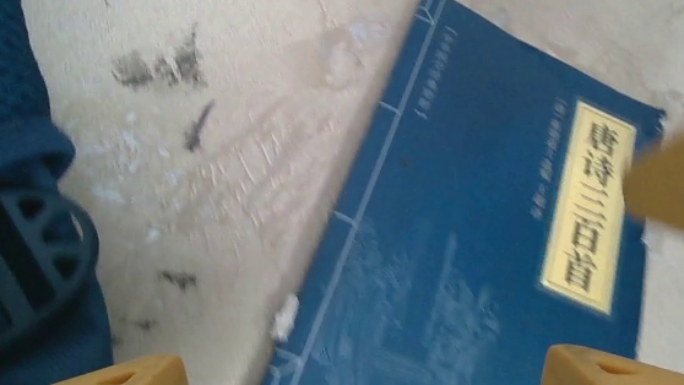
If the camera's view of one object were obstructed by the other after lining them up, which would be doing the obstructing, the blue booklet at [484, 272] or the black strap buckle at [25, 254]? the black strap buckle
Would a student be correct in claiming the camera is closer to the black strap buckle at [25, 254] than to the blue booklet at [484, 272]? yes
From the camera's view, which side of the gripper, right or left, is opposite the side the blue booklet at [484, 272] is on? left
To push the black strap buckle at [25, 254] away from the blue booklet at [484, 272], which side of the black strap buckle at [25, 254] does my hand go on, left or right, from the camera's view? right
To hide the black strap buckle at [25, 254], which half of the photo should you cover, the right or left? left
